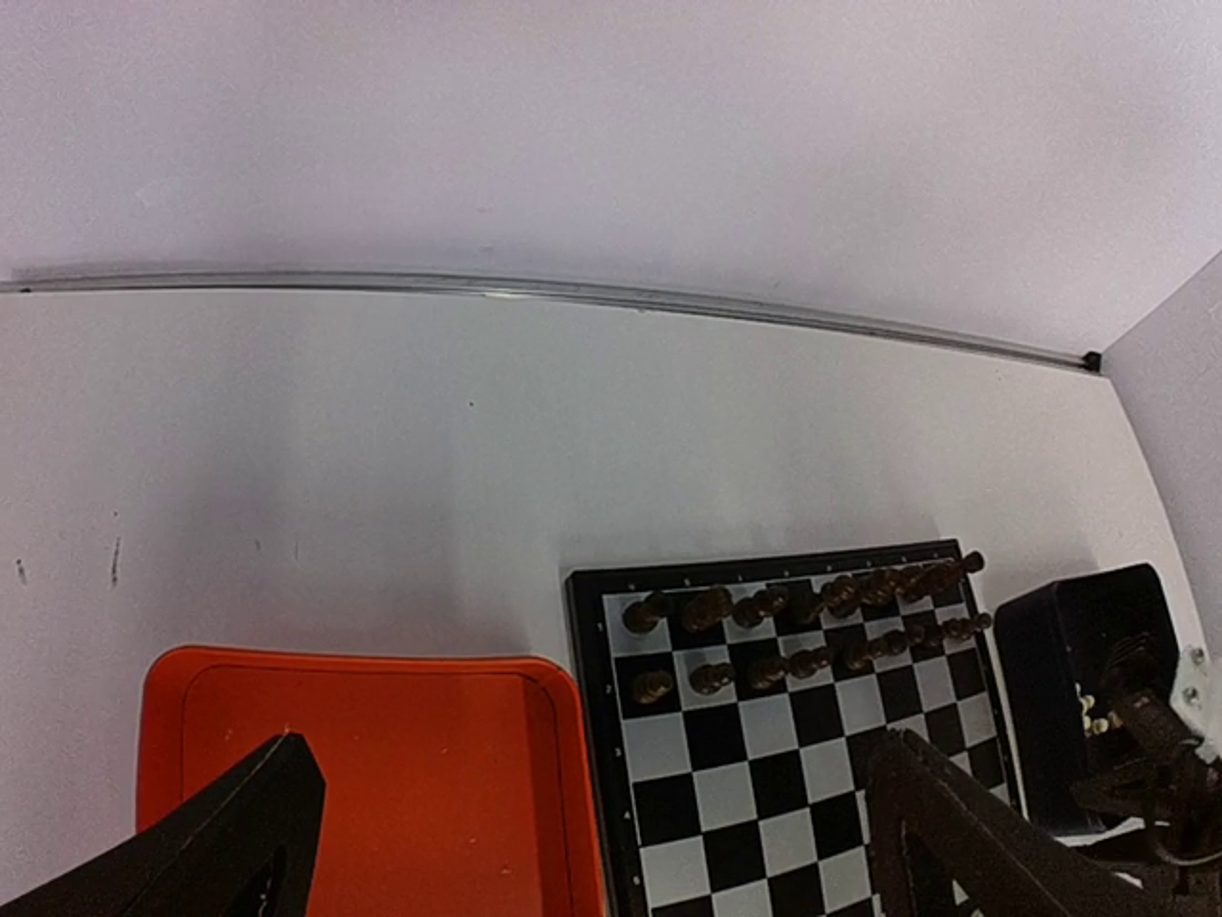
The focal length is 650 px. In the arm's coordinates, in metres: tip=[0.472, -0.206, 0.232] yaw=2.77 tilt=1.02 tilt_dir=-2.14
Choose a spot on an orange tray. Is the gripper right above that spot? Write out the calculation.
Orange tray: pixel (451, 759)
Where the gripper would land: (454, 792)
Gap right in the picture ≈ -0.002 m
Gap up in the picture ≈ 0.016 m
Picture right, in the arm's axes = (cos(yaw), sin(yaw)) = (cos(2.77), sin(2.77)) = (-0.932, 0.363)
Picture up, in the arm's axes = (-sin(yaw), cos(yaw)) = (-0.363, -0.932)
Move = gap right · picture right + gap up · picture up = -0.002 · (-0.932, 0.363) + 0.016 · (-0.363, -0.932) = (-0.004, -0.016) m
Target = tip + move = (0.472, -0.206) + (-0.004, -0.016) = (0.468, -0.222) m
Length of the move = √((-0.004)² + (-0.016)²) = 0.016 m
Lined up (within 0.02 m)? 0.016 < 0.02, so yes
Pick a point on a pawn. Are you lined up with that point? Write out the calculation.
Pawn: pixel (707, 679)
Where the gripper would land: (454, 792)
Gap right in the picture ≈ 0.116 m
Gap up in the picture ≈ 0.058 m
Picture right, in the arm's axes = (cos(yaw), sin(yaw)) = (cos(2.77), sin(2.77)) = (-0.932, 0.363)
Picture up, in the arm's axes = (-sin(yaw), cos(yaw)) = (-0.363, -0.932)
Move = gap right · picture right + gap up · picture up = 0.116 · (-0.932, 0.363) + 0.058 · (-0.363, -0.932) = (-0.129, -0.012) m
Target = tip + move = (0.472, -0.206) + (-0.129, -0.012) = (0.343, -0.218) m
Length of the move = √((-0.129)² + (-0.012)²) = 0.130 m
Lined up (within 0.02 m)? 0.130 ≥ 0.02, so no
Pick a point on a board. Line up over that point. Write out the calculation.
Board: pixel (732, 791)
Where the gripper would land: (454, 792)
Gap right in the picture ≈ 0.135 m
Gap up in the picture ≈ 0.001 m
Picture right, in the arm's axes = (cos(yaw), sin(yaw)) = (cos(2.77), sin(2.77)) = (-0.932, 0.363)
Picture up, in the arm's axes = (-sin(yaw), cos(yaw)) = (-0.363, -0.932)
Move = gap right · picture right + gap up · picture up = 0.135 · (-0.932, 0.363) + 0.001 · (-0.363, -0.932) = (-0.126, 0.048) m
Target = tip + move = (0.472, -0.206) + (-0.126, 0.048) = (0.346, -0.158) m
Length of the move = √((-0.126)² + 0.048²) = 0.135 m
Lined up before the move (within 0.02 m)? 0.135 ≥ 0.02, so no
